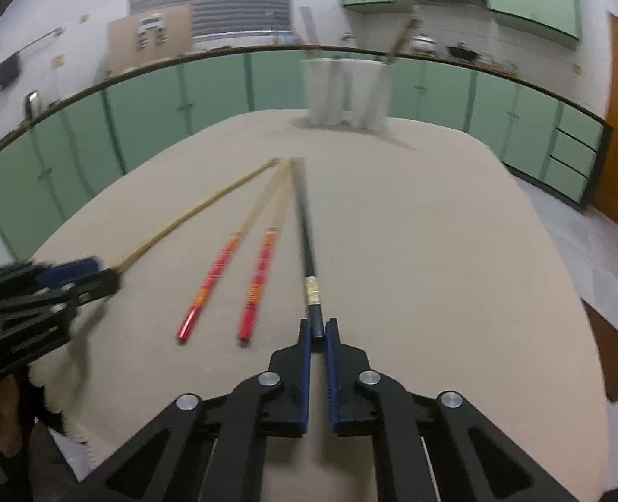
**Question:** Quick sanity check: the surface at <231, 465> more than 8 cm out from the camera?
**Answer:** No.

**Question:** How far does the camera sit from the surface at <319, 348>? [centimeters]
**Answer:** About 12.3 cm.

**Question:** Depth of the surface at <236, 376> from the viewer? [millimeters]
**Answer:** About 112 mm.

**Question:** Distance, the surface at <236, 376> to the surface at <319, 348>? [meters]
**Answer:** About 0.042 m.

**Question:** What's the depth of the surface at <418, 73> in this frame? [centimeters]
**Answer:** About 177.1 cm.

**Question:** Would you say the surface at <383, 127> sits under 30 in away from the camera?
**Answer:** Yes.

